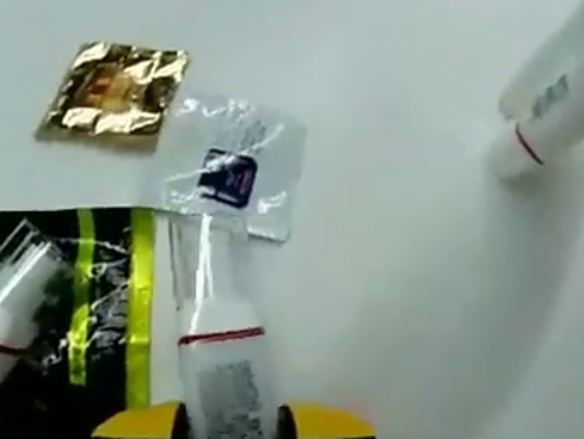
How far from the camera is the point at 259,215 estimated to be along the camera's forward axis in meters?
0.148

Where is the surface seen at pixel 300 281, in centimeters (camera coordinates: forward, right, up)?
(14.4, 0.4, -2.5)

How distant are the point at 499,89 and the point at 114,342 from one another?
0.278 metres

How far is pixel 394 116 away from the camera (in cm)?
18.2

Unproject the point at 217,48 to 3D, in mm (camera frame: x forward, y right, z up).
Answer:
(174, -36, 92)

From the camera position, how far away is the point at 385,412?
134 millimetres

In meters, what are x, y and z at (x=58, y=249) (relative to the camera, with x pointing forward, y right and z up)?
(0.123, -0.093, -0.011)

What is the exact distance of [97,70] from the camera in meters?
0.155

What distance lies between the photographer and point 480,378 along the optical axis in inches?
5.82

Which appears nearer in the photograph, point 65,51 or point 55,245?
point 55,245

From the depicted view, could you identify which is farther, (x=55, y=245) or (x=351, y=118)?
(x=351, y=118)

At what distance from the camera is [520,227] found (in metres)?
0.181

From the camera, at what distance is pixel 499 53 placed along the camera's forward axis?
0.775ft

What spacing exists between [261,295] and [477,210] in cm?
12.3

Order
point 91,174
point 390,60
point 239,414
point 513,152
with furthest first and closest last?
1. point 390,60
2. point 513,152
3. point 91,174
4. point 239,414

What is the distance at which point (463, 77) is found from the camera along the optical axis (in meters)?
0.210

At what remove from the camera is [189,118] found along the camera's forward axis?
156mm

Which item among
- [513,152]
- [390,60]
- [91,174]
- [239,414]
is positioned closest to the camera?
[239,414]

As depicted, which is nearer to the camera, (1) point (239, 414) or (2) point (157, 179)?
(1) point (239, 414)

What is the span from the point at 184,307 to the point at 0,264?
7.3 centimetres

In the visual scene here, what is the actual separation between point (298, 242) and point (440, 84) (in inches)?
5.53

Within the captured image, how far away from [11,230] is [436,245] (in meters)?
0.193

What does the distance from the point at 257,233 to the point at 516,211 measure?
0.153 meters
